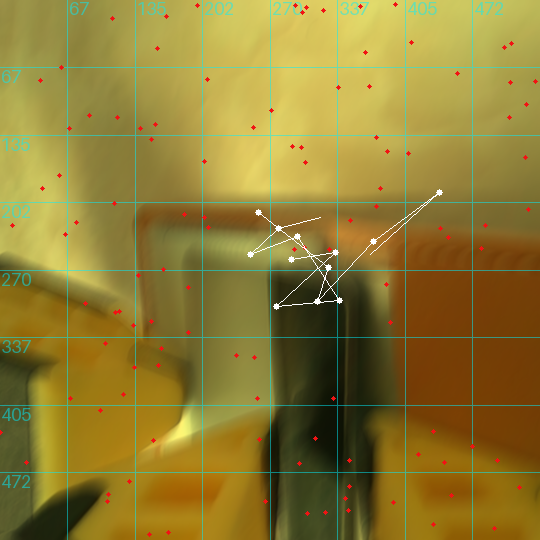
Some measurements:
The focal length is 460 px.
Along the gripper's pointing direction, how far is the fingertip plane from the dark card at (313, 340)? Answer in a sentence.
Moving straight along its axis, the tool tip reaches the level of the dark card at (313, 340) after 7 mm.
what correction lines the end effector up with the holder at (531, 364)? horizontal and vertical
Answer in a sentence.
The horizontal and vertical correction to target the holder at (531, 364) is 29 mm right and 31 mm up.
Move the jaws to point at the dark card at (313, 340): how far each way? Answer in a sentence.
Aligning the claw with the dark card at (313, 340) in the gripper's own frame takes 2 mm left and 19 mm up.
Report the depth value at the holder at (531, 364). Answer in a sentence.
Looking through the camera, the holder at (531, 364) is about 65 mm away.
